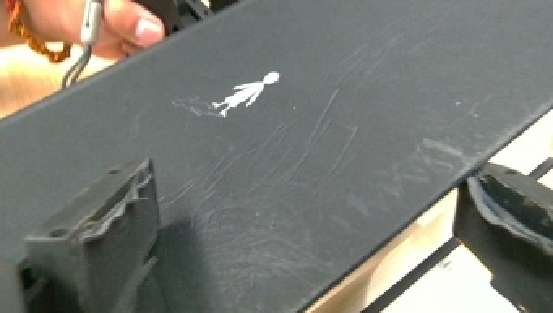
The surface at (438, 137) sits 9.4 cm from the camera.
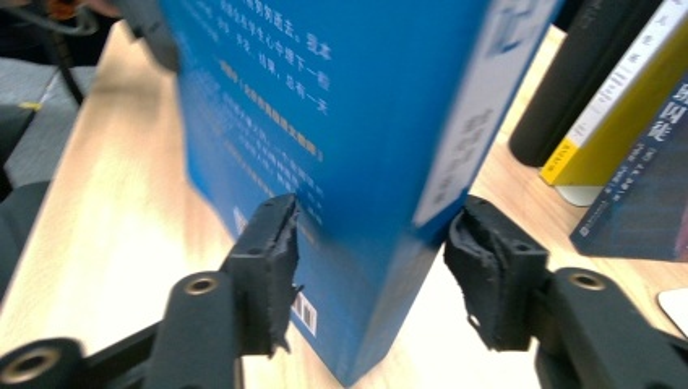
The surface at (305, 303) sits 15.0 cm from the camera.
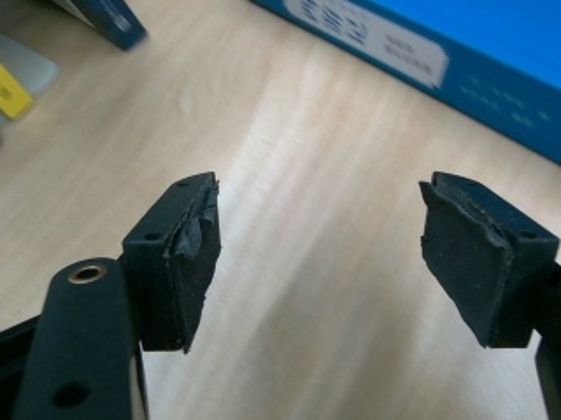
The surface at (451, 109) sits 15.1 cm from the camera.
